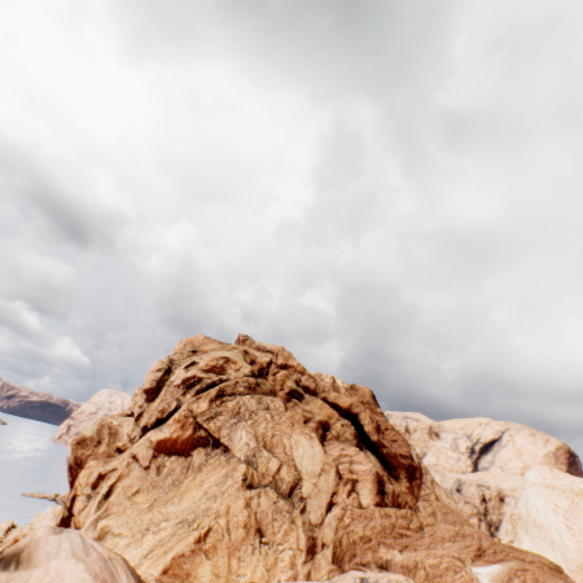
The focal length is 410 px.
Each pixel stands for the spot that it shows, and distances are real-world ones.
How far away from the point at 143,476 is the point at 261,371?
15505mm

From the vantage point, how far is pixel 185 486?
31.5 meters

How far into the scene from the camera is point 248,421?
3547 cm

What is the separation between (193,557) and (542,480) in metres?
31.7

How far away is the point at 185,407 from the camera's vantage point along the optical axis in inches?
1379

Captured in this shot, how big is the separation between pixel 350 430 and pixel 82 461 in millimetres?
32410

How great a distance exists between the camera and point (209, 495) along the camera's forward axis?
3002 centimetres

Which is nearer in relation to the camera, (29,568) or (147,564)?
(29,568)

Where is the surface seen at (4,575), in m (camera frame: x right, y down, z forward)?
(-2.21, 2.24, 2.89)

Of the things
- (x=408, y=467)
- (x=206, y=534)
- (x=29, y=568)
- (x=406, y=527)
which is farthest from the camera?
(x=408, y=467)

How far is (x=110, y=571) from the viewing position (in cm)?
299

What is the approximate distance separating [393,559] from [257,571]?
904 cm

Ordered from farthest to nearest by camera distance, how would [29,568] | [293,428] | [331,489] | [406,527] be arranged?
[293,428]
[331,489]
[406,527]
[29,568]

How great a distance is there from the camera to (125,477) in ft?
104

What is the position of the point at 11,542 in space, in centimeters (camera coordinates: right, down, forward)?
(-4039, 3694, 5432)

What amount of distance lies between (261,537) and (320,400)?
55.1ft

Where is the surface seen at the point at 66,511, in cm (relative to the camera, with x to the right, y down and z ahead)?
(-2113, 2119, 3603)

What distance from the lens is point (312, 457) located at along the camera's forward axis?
115 ft

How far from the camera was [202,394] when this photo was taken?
36169mm

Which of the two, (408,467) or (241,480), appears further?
(408,467)

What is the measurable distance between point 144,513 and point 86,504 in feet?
24.6

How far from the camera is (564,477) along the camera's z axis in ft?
128

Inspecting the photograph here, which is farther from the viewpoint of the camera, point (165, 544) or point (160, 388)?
point (160, 388)
